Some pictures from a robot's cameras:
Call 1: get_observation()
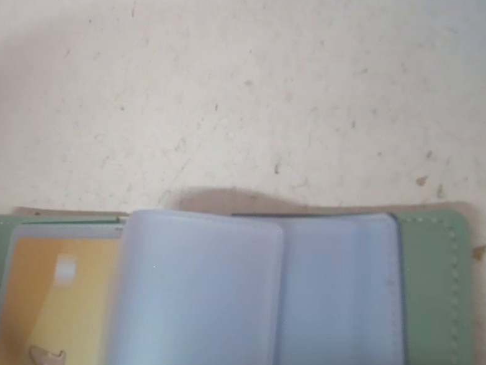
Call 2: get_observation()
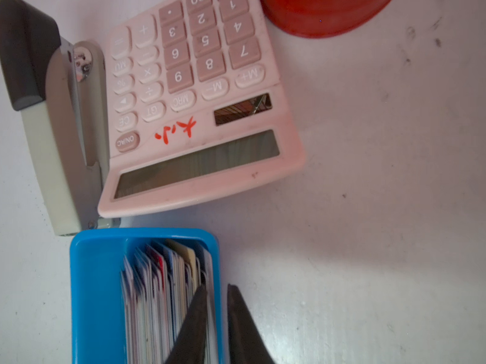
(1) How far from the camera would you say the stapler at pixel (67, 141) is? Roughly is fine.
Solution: 0.12 meters
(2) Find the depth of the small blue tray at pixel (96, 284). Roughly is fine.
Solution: 0.12 meters
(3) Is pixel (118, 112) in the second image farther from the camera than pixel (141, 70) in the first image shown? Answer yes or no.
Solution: no
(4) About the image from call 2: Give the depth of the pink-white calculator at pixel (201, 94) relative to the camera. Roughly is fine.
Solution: 0.12 meters
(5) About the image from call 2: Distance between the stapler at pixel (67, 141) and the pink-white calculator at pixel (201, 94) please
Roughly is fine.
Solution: 0.09 meters
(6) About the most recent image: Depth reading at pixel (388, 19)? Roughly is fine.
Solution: 0.14 meters
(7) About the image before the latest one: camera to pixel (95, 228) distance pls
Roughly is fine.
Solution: 0.13 meters
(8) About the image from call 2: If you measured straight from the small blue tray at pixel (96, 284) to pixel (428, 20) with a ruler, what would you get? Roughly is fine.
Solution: 0.25 meters
